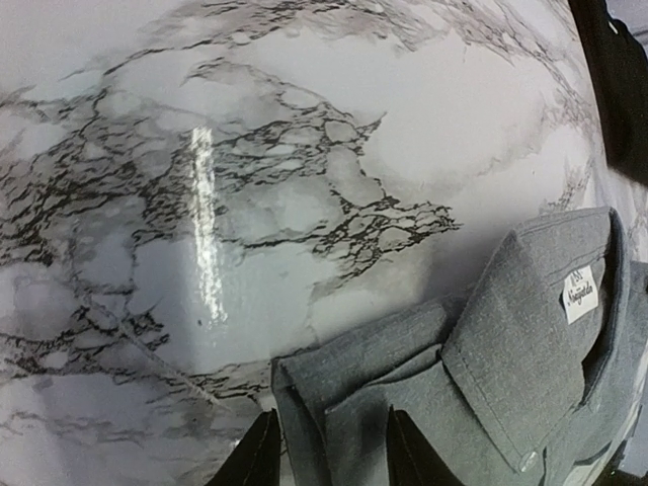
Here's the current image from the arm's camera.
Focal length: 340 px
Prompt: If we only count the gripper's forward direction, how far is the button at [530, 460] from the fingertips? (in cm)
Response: 1.0 cm.

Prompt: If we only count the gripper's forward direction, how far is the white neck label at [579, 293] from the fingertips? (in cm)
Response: 5.5 cm.

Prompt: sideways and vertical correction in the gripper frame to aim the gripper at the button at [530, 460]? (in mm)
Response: 98 mm to the right, then 61 mm down.

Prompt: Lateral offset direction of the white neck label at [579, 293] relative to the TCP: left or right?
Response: Right.

